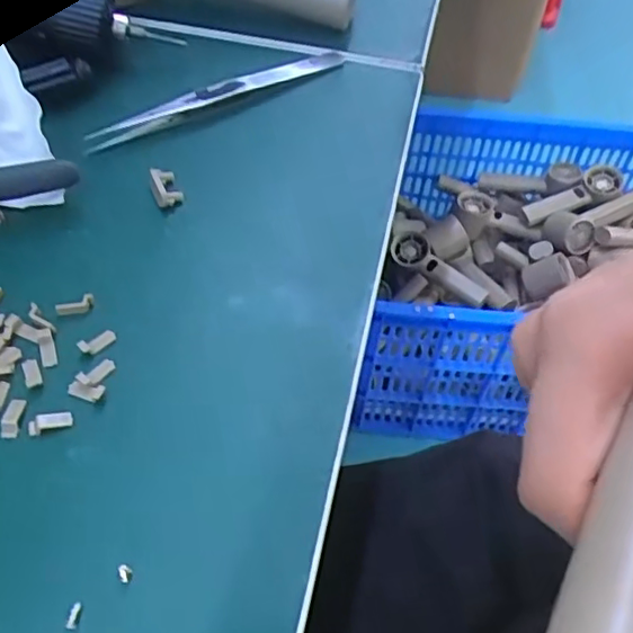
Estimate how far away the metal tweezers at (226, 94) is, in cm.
29.1
